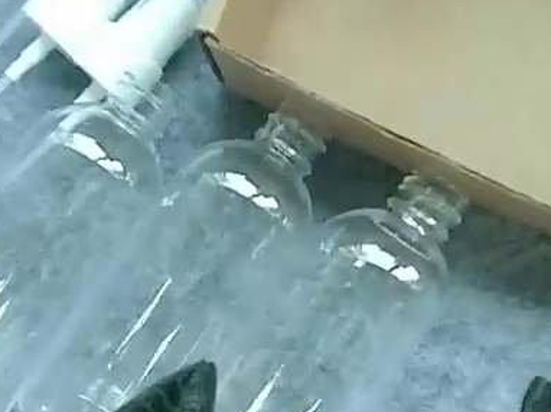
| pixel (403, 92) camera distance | 20 centimeters |
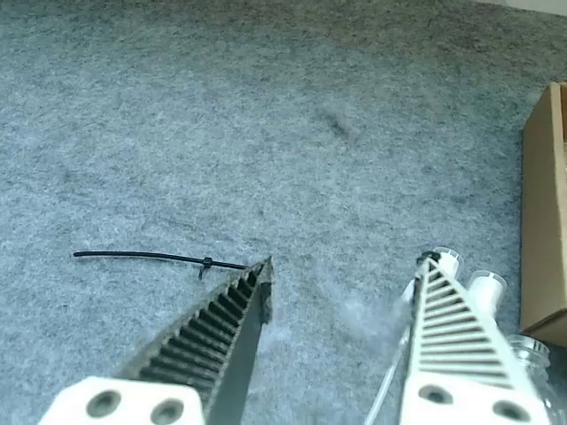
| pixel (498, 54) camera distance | 32 centimeters |
